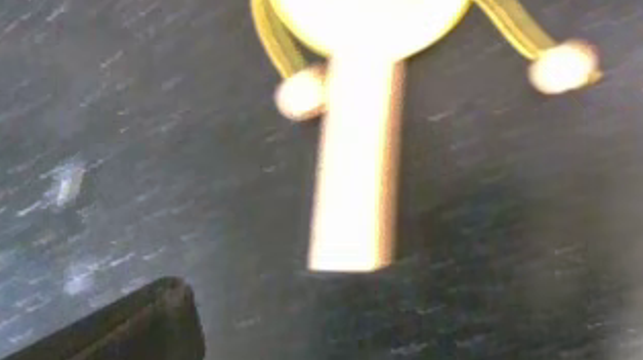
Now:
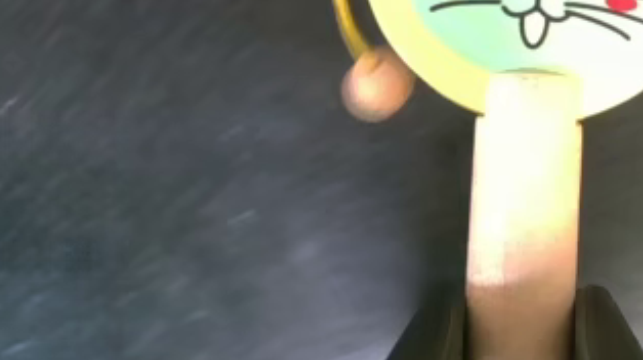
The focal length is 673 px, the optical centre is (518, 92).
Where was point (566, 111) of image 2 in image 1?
moved
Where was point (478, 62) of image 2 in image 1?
moved
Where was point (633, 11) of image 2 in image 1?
moved
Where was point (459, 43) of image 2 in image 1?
moved
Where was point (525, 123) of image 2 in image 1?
moved
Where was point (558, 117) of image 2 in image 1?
moved
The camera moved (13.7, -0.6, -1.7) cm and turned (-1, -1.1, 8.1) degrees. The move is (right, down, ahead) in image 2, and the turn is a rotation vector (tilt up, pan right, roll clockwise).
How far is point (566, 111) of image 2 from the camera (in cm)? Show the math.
Match in image 1: it moved, so can't triangulate
Estimated depth ≈ 8.6 cm
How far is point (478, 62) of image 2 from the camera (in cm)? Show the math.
Match in image 1: it moved, so can't triangulate
Estimated depth ≈ 8.7 cm
